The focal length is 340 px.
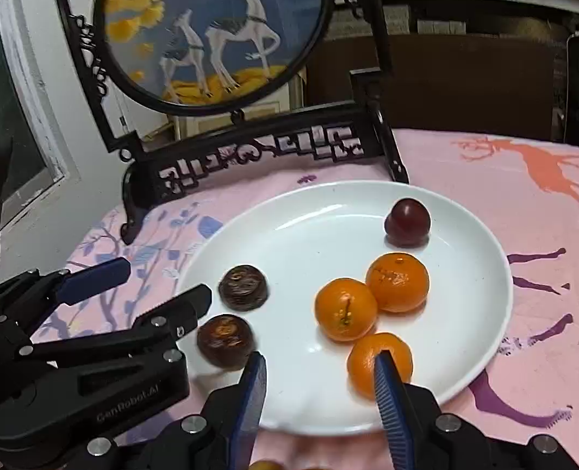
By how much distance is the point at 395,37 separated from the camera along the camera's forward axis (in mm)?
895

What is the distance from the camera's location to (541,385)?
15.0 cm

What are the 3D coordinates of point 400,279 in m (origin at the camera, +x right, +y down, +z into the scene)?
(0.073, 0.029, 0.211)

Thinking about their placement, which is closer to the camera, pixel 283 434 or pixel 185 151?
pixel 283 434

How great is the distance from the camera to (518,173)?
35.3cm

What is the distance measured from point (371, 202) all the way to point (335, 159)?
141 mm

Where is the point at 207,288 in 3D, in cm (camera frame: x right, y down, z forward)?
(-4.5, 2.8, 17.8)

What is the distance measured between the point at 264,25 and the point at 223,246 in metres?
0.271

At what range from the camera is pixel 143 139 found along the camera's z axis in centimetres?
133.4

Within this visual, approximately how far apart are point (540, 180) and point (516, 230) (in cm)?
13.2

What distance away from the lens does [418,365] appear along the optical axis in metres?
0.187

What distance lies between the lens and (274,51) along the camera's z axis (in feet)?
1.219

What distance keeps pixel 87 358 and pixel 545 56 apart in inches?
45.02

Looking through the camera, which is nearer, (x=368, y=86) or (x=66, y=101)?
(x=368, y=86)

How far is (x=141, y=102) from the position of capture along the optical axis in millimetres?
394

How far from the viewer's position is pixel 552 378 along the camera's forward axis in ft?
0.492

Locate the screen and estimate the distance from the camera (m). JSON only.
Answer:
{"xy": [241, 155], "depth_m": 0.455}

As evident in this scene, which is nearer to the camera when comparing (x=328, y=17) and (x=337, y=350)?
(x=337, y=350)
